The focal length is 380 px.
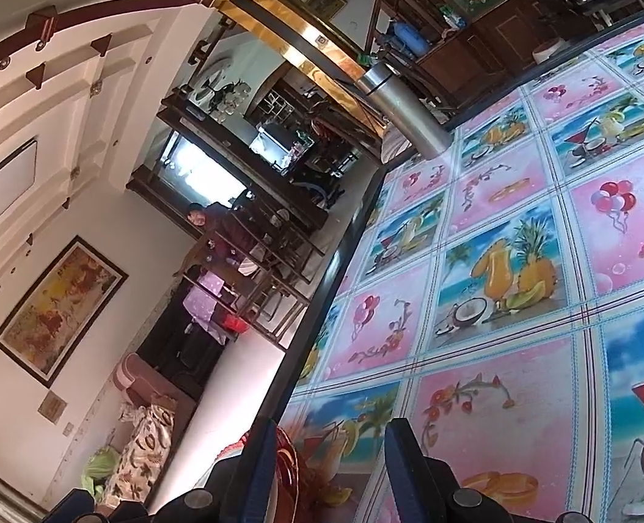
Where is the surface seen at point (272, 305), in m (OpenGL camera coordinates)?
(-0.500, -0.439, -3.798)

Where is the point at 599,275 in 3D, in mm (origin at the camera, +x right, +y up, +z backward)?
(179, 0, -196)

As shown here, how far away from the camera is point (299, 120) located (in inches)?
234.79

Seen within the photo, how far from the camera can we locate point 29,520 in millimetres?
2191

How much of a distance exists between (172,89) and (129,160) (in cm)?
125.4

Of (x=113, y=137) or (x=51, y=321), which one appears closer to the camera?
(x=51, y=321)

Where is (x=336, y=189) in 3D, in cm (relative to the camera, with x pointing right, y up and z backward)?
(20.7, 101.7, -525.3)

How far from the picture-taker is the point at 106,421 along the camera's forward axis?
3.573 meters

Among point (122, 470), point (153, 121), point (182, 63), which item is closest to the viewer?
point (122, 470)

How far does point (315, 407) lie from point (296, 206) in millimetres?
4166

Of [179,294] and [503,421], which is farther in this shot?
[179,294]

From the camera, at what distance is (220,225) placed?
2634 millimetres

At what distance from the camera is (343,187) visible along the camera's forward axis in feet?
16.789

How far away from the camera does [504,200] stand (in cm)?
34.9

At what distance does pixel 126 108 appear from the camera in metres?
3.893

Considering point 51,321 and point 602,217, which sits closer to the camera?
point 602,217

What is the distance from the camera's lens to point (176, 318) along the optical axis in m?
4.329

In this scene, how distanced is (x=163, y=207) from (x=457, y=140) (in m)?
5.404

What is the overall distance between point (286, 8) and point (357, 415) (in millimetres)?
3524

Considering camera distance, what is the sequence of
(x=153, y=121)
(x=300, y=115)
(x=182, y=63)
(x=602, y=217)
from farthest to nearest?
(x=300, y=115) > (x=153, y=121) > (x=182, y=63) > (x=602, y=217)

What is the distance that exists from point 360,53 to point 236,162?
1.994 m

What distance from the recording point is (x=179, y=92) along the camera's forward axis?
401.7 cm

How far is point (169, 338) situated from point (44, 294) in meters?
1.804
